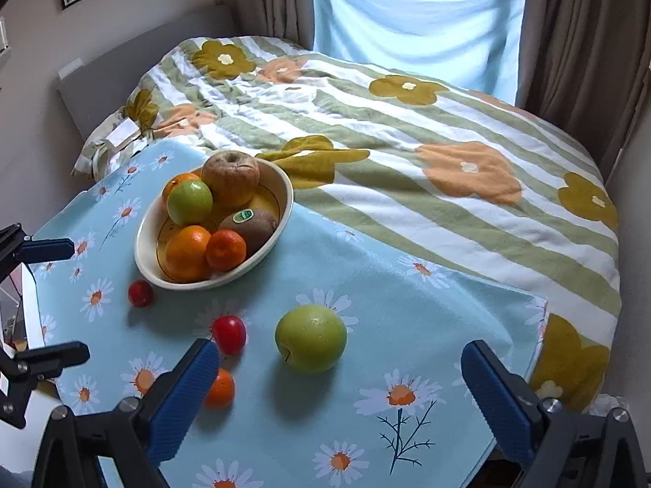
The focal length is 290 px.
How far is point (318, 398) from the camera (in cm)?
22.0
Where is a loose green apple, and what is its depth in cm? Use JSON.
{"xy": [311, 338], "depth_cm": 20.2}
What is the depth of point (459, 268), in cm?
48.3
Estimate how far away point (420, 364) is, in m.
0.231
